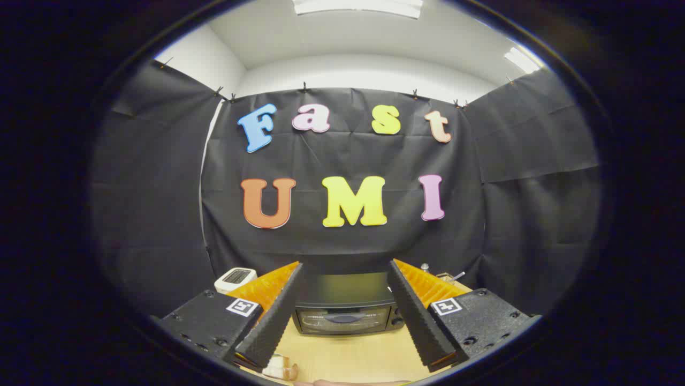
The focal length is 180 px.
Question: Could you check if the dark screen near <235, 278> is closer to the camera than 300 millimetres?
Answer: No

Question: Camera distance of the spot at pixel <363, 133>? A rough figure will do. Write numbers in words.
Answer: Nine hundred fifty-one millimetres

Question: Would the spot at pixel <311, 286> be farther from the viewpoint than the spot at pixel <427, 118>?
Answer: No

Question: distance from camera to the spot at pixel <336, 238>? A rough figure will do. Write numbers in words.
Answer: Eight hundred forty-eight millimetres

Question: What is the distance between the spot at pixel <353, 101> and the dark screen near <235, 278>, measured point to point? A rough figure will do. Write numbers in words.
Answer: One thousand two hundred sixty-six millimetres

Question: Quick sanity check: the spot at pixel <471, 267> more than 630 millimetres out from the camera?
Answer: Yes

